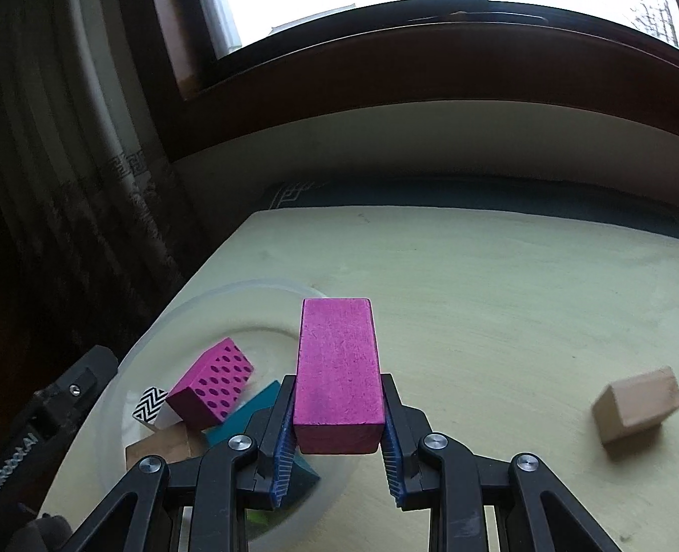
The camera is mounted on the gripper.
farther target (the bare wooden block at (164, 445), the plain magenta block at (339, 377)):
the bare wooden block
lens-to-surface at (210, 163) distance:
57 centimetres
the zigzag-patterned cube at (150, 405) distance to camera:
19 centimetres
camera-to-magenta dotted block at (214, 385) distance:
18 centimetres
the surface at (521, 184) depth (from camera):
36 centimetres
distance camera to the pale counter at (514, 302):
22 centimetres
